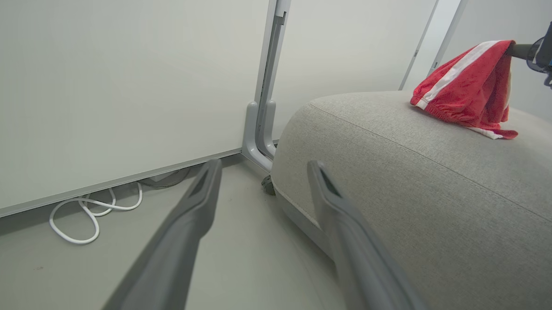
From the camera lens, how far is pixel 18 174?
0.396 metres

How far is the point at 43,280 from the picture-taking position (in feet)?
1.268

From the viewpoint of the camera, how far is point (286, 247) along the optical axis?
1.819 ft

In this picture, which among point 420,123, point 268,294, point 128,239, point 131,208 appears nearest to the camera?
point 420,123

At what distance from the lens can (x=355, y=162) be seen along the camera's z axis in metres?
0.381

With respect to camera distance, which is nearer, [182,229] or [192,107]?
[182,229]

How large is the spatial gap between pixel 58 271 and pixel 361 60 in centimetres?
117.1

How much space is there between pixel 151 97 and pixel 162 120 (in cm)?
6.5

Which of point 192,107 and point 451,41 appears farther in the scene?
point 451,41

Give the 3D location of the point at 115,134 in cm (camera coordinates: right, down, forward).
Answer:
(-35.0, -4.5, 48.4)

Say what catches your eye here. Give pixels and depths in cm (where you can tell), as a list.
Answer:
- grey post [263, 129]: 78.3 cm
- grey seat [440, 184]: 30.2 cm
- white cable [91, 213]

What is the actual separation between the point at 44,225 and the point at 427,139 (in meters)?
0.777

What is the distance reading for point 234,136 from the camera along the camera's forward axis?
2.380 ft

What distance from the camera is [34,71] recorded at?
34.6cm

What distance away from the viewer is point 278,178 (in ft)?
1.769

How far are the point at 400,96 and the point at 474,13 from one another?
1058 millimetres

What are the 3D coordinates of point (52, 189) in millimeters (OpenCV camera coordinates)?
(-465, 73, 449)

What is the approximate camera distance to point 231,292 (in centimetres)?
44.0
